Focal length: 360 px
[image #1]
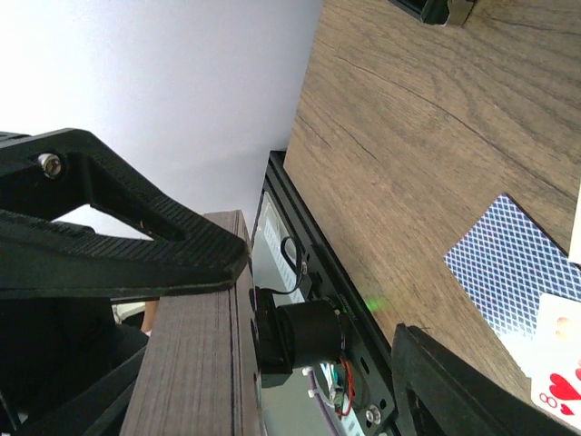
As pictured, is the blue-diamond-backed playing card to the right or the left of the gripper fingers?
right

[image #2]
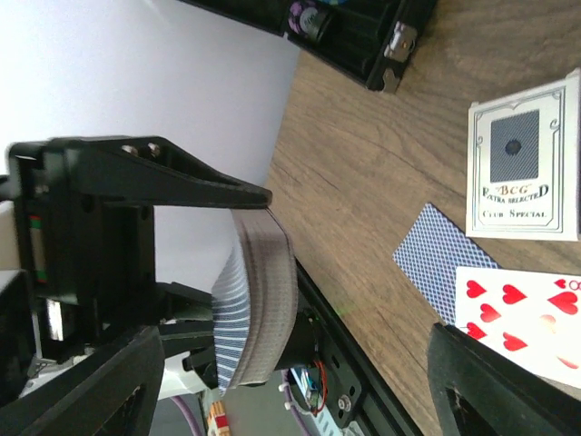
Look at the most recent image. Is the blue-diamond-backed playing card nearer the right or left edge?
right

